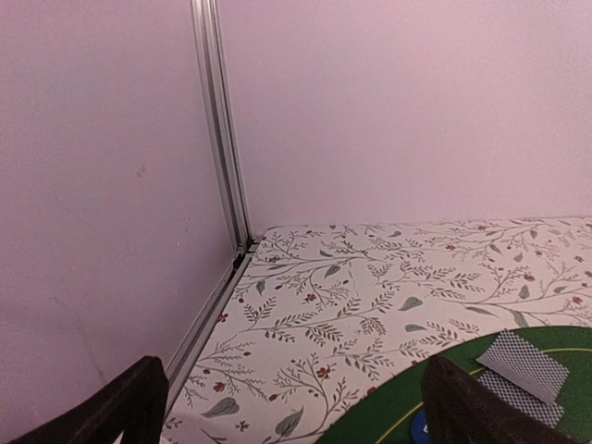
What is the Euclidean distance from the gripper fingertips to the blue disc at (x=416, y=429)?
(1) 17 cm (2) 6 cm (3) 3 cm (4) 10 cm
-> 1
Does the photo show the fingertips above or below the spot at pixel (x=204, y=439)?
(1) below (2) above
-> 2
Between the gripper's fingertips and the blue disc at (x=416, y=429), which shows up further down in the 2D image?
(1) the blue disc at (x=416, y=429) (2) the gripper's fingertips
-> 1
